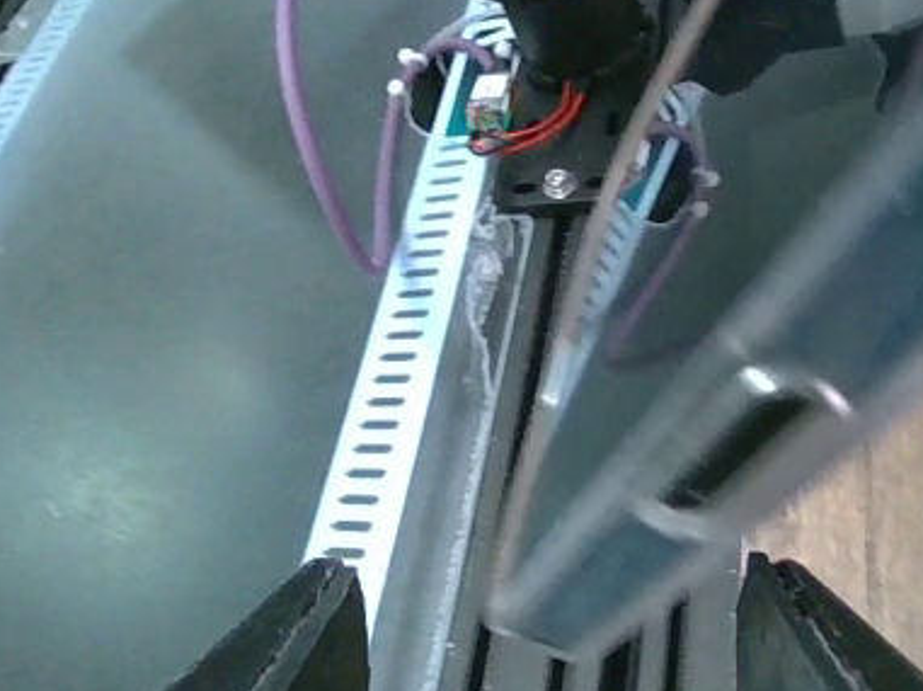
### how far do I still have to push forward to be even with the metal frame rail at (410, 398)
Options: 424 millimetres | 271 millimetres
271 millimetres

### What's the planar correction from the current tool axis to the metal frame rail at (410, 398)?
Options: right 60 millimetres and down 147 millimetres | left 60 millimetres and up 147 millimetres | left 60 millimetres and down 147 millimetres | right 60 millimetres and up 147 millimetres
left 60 millimetres and down 147 millimetres

